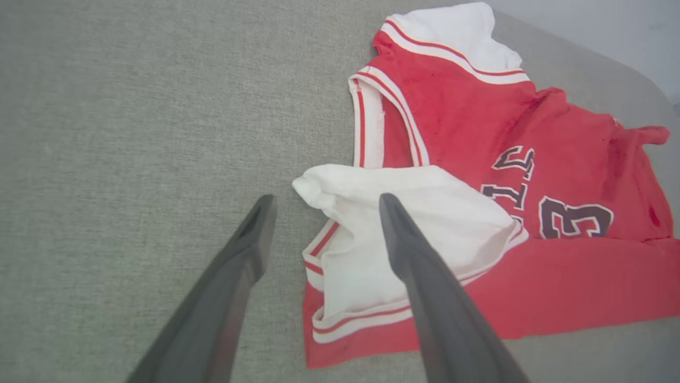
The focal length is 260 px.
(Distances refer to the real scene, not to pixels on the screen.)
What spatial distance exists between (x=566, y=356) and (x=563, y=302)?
53 millimetres

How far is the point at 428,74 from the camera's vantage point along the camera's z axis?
0.233 metres

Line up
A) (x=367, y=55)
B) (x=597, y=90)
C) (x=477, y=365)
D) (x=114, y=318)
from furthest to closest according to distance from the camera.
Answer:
(x=597, y=90) → (x=367, y=55) → (x=114, y=318) → (x=477, y=365)

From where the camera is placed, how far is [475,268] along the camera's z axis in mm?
173

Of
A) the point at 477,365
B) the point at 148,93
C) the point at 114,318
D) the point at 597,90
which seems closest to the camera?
the point at 477,365

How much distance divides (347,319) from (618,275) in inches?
10.58

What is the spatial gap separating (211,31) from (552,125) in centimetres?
32.8

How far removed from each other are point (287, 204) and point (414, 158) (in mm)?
99

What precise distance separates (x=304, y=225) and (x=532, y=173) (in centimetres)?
22.4

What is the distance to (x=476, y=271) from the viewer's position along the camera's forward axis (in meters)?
0.173

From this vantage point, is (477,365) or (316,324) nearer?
(477,365)

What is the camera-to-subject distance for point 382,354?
167 mm

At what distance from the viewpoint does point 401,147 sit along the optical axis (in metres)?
0.206

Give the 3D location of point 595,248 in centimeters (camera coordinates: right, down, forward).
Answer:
(23.2, 6.1, 22.4)

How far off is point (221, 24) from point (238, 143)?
10.6cm

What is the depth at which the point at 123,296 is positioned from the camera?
136 mm

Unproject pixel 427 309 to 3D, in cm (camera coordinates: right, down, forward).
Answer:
(2.2, 3.2, 6.4)

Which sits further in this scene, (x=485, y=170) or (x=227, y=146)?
(x=485, y=170)

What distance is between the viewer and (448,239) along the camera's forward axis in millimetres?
170

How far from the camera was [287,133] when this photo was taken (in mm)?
189

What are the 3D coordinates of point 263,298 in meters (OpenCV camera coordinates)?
(-0.044, 0.070, 0.154)

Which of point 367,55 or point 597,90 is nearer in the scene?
point 367,55

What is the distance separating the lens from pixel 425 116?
21.7 centimetres
